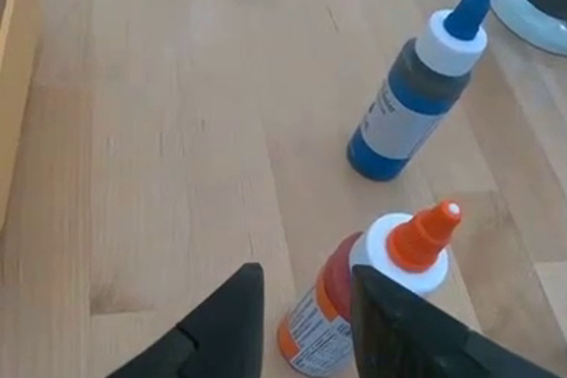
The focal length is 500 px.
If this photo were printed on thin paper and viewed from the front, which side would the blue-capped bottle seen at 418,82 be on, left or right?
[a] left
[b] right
[b] right
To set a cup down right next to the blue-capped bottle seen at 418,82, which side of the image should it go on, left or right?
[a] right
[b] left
[a] right
